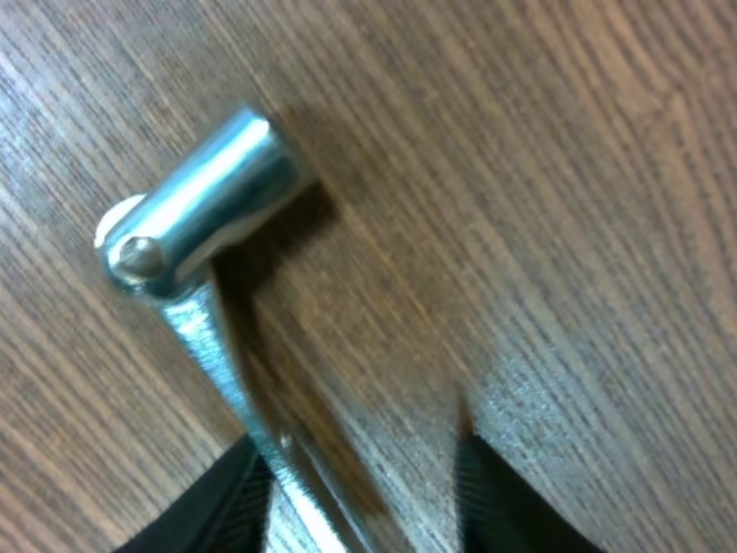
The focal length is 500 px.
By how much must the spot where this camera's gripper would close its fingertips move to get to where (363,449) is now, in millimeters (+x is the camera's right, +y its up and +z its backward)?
(0, 1, -2)

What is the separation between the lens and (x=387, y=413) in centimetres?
9.5

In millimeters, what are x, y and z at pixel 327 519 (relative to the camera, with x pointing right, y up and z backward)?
(-8, -48, -97)

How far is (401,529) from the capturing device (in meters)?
0.101

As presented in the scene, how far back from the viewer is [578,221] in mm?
87

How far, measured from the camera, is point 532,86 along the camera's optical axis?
8.1 centimetres

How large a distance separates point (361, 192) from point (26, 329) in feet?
0.217

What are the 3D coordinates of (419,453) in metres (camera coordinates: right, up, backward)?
(0.010, -0.035, -0.097)

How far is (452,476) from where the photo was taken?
98 millimetres

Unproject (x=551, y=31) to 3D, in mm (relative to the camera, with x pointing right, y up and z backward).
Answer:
(29, 39, -79)

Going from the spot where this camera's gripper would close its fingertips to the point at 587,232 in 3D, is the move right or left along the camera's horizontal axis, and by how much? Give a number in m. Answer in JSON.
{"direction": "right", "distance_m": 0.039}

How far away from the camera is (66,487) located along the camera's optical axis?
9.8 cm

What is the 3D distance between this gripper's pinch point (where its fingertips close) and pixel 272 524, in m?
0.025

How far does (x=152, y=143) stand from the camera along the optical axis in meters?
0.083

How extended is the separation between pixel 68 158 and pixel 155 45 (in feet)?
0.080

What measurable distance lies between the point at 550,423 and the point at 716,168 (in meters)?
0.054

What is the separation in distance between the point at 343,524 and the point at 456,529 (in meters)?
0.023

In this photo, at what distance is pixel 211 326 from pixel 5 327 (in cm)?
4.1

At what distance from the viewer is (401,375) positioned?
0.093m

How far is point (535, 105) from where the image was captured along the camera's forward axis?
82 mm
